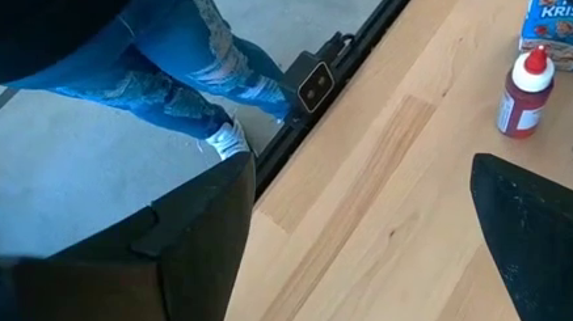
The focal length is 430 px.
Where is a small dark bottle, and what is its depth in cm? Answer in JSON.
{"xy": [529, 87], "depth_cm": 31.7}
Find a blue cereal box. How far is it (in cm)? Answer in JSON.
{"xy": [555, 29], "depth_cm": 36.2}
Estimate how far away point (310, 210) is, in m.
0.401
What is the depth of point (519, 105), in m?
0.337
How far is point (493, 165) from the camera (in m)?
0.095
